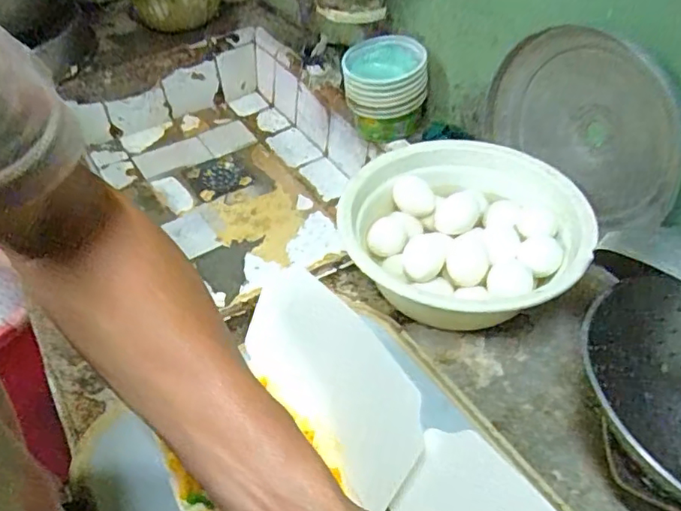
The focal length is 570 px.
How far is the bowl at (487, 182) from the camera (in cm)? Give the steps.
Opposite edges: (338, 235), (598, 235)
Actual span ≈ 28.6 cm
Apparent span = 598 − 338 = 260 px
Depth = focal length × actual span ÷ apparent span = 570 × 28.6 ÷ 260 = 62.7 cm
